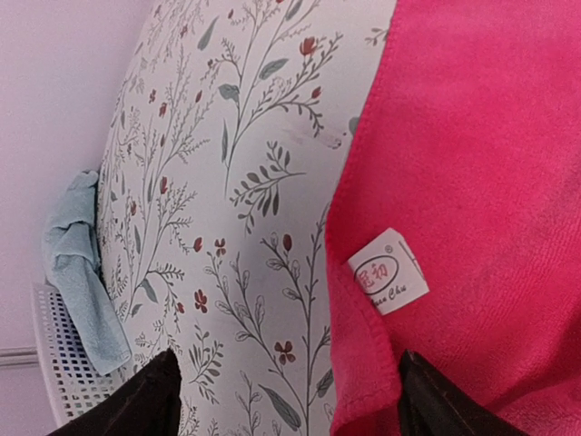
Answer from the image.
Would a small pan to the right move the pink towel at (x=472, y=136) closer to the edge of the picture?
no
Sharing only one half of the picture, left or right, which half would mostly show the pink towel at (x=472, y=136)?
right
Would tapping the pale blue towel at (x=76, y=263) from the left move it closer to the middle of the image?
yes
